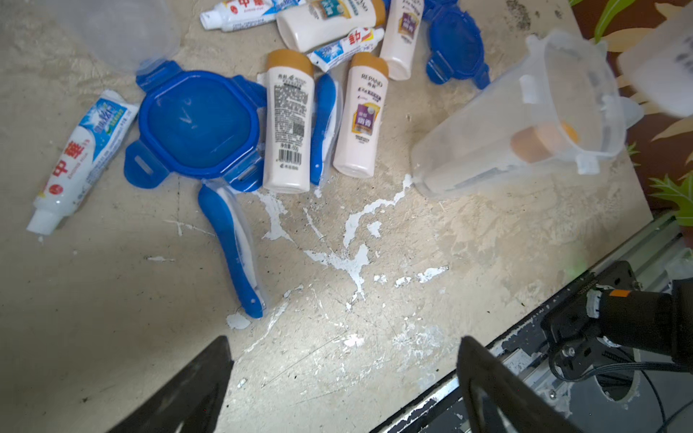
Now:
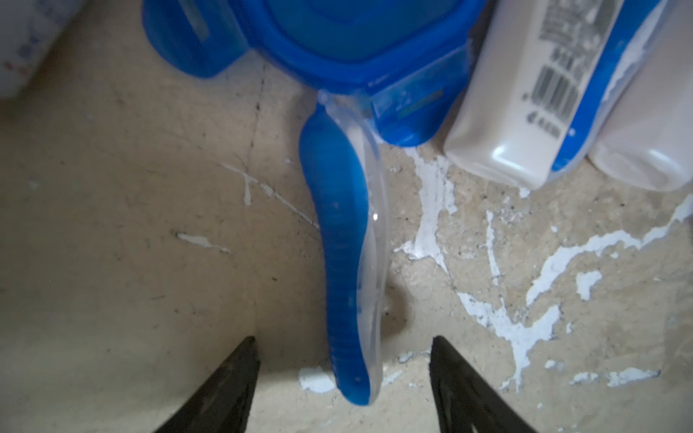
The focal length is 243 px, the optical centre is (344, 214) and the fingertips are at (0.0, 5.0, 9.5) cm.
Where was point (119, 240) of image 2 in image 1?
[118, 268]
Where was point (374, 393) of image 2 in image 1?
[264, 307]
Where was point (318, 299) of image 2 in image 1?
[227, 273]
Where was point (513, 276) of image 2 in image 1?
[331, 235]
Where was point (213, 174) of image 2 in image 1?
[161, 226]
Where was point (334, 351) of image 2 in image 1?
[237, 291]
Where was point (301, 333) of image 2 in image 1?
[222, 294]
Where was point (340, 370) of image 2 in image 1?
[242, 300]
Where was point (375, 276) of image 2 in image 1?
[249, 248]
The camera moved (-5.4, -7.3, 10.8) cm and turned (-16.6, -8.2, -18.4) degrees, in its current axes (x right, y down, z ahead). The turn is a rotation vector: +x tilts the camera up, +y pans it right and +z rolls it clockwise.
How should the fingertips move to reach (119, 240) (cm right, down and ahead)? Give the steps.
In image 1: (118, 268)
Lens distortion: small
With the camera's turn undone = (118, 268) rotated by (16.6, 8.2, 18.4) degrees = (178, 134)
Shift in y = 134 - 240 = -106 px
Pixels from centre = 134 - 214 = -80 px
Depth = (focal length · move down - pixels from centre · move ahead) / shift = (243 · (-7.3) - (-80) · 10.8) / (-106) = (-1773.9 - (-864)) / (-106) = -909.9 / (-106) = 8.6 cm
Right of the camera = (x - centre x) · depth / focal length = (119 - 344) · 8.6 / 243 = -8.0 cm
Down from the camera = (y - centre y) · depth / focal length = (240 - 214) · 8.6 / 243 = 0.9 cm
Offset = (right, down, depth) - fingertips = (-8.0, 0.9, 8.6) - (0.0, 5.0, 9.5) = (-8.0, -4.1, -0.9) cm
Between the fingers? no
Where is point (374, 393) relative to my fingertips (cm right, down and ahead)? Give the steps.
In image 1: (264, 307)
Lens distortion: small
With the camera's turn undone = (264, 307) rotated by (16.6, 8.2, 18.4) degrees = (292, 210)
Shift in y = 210 - 393 = -183 px
Pixels from centre = 210 - 214 = -4 px
Depth = (focal length · move down - pixels from centre · move ahead) / shift = (243 · (-7.3) - (-4) · 10.8) / (-183) = (-1773.9 - (-43.2)) / (-183) = -1730.7 / (-183) = 9.5 cm
Right of the camera ≈ 1.2 cm
Down from the camera ≈ 6.5 cm
Offset = (right, down, depth) - fingertips = (1.2, 6.5, 9.5) - (0.0, 5.0, 9.5) = (1.2, 1.5, 0.0) cm
Between the fingers? maybe
